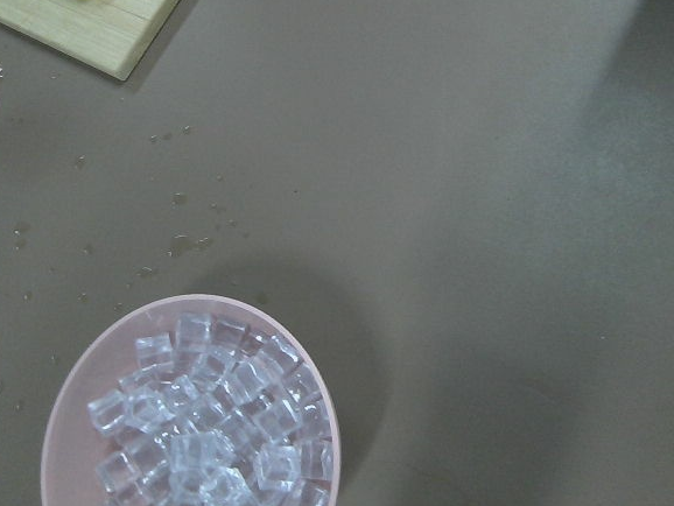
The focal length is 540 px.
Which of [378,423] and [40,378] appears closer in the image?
[378,423]

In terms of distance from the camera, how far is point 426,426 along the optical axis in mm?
390

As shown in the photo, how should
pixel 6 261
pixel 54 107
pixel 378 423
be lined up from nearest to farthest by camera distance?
pixel 378 423 → pixel 6 261 → pixel 54 107

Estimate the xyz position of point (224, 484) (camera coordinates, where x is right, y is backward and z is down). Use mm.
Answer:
(-73, -354, 151)

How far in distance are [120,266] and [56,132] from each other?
17.5 cm

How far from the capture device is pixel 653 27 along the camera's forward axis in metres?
0.426

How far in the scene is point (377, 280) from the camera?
427 mm

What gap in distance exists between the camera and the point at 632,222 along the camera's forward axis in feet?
1.285

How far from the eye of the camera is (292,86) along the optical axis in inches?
19.51

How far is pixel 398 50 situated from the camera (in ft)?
1.569

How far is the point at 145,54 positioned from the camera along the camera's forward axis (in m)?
0.549

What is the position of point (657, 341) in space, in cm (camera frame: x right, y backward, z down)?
(21.9, -36.8, 6.0)

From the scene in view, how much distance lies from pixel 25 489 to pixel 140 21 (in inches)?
17.53

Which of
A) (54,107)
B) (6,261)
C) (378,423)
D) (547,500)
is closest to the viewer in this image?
(547,500)

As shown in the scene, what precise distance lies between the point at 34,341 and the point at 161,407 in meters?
0.196

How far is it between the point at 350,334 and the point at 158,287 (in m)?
0.179

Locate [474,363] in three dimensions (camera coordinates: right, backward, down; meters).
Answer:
(0.100, -0.393, 0.080)

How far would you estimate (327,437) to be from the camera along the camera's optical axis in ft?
1.122

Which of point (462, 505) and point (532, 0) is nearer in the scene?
point (462, 505)

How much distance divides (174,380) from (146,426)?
0.116 ft

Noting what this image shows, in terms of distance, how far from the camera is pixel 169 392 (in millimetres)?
375

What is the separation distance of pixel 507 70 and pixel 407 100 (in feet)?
0.282
